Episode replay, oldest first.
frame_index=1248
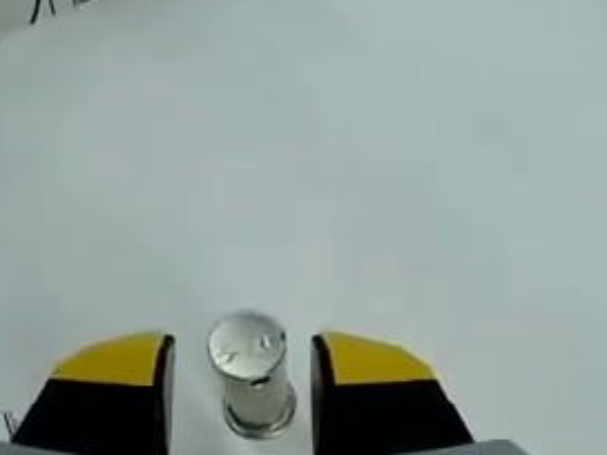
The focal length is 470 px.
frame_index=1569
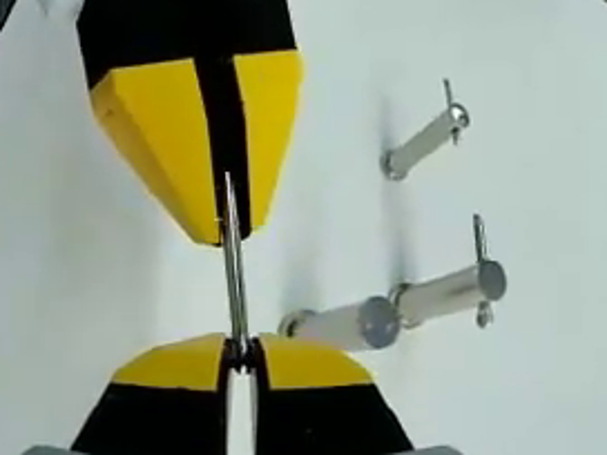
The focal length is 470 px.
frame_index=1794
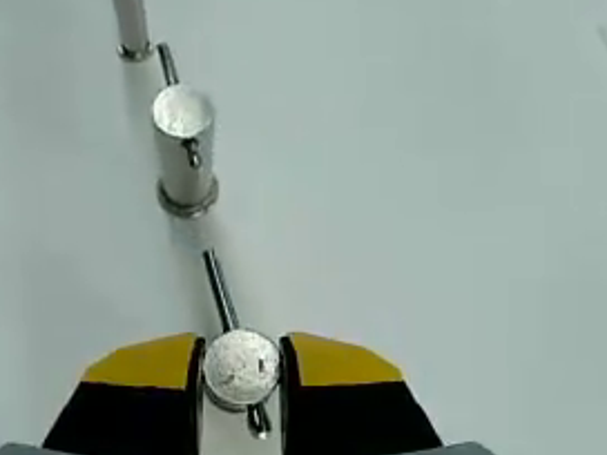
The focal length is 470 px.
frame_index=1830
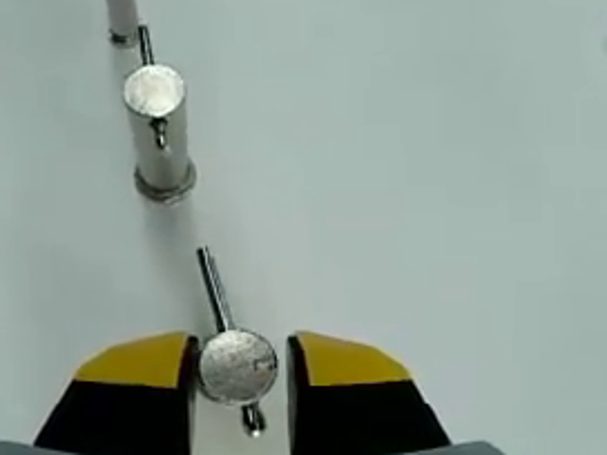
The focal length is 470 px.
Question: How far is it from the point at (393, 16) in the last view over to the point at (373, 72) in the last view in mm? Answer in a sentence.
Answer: They're about 47 mm apart.

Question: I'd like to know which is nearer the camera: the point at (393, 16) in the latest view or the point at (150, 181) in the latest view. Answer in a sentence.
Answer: It's the point at (150, 181) in the latest view.

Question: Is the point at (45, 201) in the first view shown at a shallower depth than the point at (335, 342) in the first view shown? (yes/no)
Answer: No

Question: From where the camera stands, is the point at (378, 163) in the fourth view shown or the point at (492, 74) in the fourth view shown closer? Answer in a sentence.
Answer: The closer one is the point at (378, 163) in the fourth view shown.

